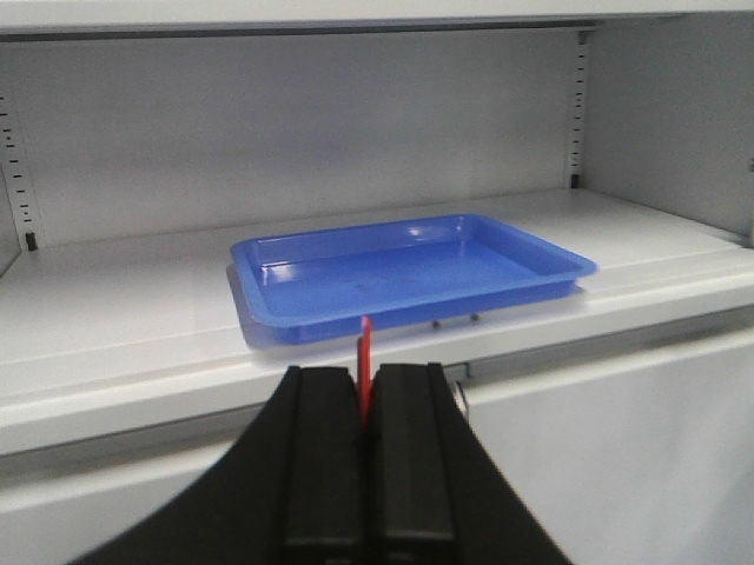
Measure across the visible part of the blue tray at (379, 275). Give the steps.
Physical size ≈ 32.7 cm
Opposite edges: (244, 295), (564, 249)
Size in pixels = √((564 - 244)² + (295 - 249)²) = 323 px
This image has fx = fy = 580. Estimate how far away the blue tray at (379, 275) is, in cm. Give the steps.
Depth = focal length × physical size / size in pixels = 580 × 32.7 / 323 = 58.7 cm
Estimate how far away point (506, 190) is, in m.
0.970
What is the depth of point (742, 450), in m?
0.656
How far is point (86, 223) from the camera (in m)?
0.793
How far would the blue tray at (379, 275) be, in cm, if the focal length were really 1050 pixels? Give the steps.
Depth = focal length × physical size / size in pixels = 1050 × 32.7 / 323 = 106.3 cm
